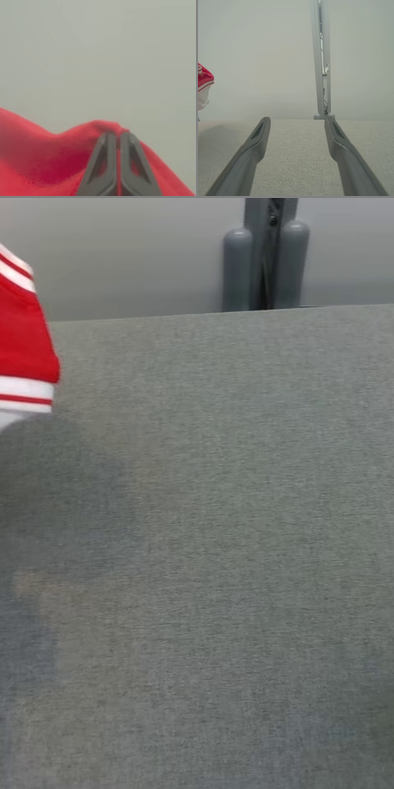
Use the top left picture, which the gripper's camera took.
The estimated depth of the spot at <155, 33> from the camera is 57 cm.
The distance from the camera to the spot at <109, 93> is 58 cm.
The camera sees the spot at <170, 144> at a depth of 60 cm.
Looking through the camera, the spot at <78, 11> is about 57 cm away.
